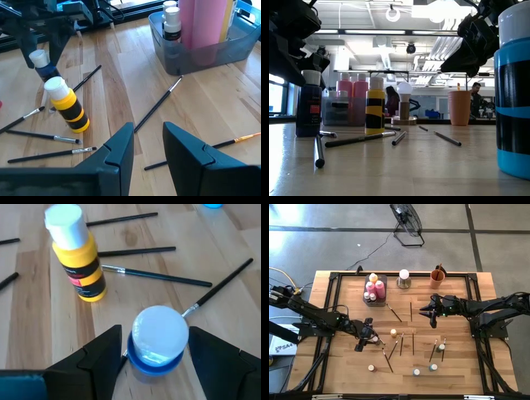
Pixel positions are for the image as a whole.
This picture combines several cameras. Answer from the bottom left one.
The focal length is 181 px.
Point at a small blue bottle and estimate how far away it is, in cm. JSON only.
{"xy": [158, 342], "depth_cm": 8.3}
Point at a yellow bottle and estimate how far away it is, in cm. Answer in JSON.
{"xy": [80, 257], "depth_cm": 14.1}
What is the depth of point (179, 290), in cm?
21.1
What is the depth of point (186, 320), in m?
0.193
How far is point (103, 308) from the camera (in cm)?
19.9
